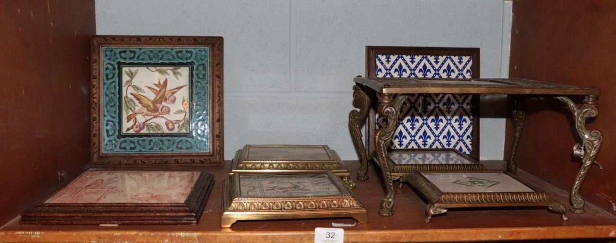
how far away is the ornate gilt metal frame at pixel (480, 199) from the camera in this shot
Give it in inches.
about 43.4 in
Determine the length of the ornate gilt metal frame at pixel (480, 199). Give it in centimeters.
about 22.9 cm
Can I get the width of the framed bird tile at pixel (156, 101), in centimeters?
about 23.3 cm
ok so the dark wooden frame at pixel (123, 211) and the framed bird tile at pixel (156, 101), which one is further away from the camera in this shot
the framed bird tile
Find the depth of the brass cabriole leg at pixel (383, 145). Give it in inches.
about 43.2 in
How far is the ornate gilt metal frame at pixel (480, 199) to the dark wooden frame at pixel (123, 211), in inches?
about 19.9 in
